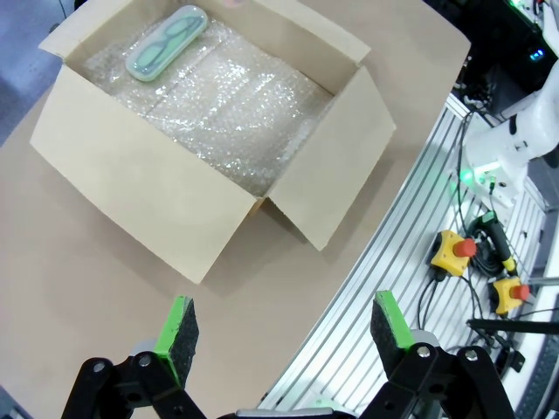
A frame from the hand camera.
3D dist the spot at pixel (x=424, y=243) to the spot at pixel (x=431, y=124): 10.5 inches.
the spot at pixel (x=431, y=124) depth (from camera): 21.4 inches.
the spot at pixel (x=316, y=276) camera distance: 17.7 inches.
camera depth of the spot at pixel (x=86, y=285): 15.2 inches.
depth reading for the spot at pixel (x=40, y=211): 15.3 inches.
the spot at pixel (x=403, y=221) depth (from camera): 25.8 inches.
